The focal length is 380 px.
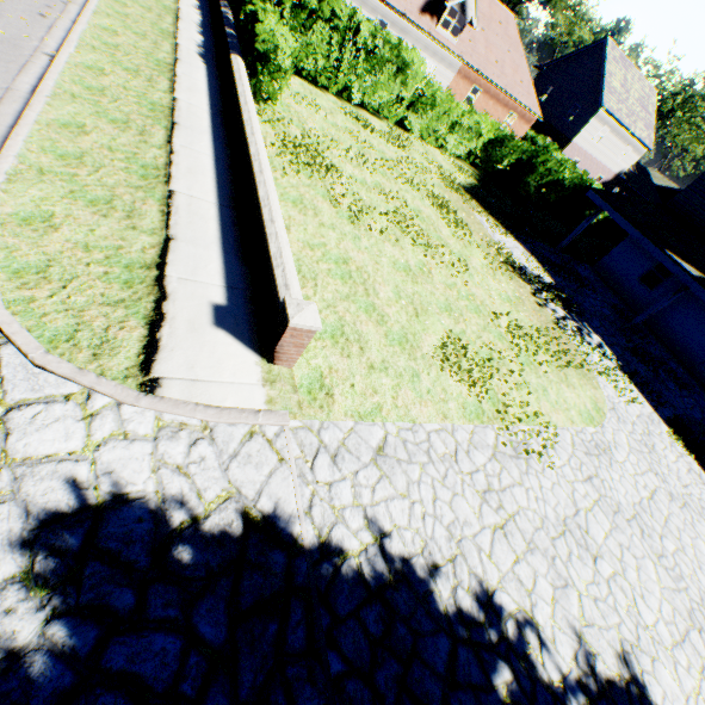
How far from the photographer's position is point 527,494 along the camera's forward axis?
6.33 meters

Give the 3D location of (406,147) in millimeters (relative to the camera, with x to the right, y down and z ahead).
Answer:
(2416, -9279, 17146)

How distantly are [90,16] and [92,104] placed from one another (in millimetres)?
4688

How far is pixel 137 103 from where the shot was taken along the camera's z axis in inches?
305

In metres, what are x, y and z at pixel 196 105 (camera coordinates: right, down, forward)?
(-3.76, -5.94, 9.05)

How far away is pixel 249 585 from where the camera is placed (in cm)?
353

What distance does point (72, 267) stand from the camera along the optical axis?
15.0 feet

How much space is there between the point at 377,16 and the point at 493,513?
3344 cm

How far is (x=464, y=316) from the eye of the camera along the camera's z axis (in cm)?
931

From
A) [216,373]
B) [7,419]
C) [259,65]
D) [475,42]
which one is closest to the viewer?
[7,419]

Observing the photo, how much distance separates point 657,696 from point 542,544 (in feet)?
6.92

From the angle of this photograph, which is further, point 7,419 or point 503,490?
point 503,490

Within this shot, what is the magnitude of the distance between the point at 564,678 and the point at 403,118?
21.0 meters

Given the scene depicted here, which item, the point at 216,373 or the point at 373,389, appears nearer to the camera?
the point at 216,373

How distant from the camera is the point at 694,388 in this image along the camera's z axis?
15.7 m

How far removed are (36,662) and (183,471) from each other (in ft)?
5.20

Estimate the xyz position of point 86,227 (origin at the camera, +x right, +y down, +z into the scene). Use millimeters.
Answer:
(-3582, -1687, 5072)

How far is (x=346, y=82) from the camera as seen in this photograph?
52.8 feet

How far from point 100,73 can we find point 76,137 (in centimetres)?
291

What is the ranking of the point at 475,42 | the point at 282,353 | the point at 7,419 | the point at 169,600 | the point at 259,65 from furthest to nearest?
the point at 475,42 > the point at 259,65 > the point at 282,353 > the point at 7,419 > the point at 169,600

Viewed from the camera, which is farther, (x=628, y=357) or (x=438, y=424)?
(x=628, y=357)

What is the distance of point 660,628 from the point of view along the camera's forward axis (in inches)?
233

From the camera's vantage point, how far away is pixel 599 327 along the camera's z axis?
1440 cm
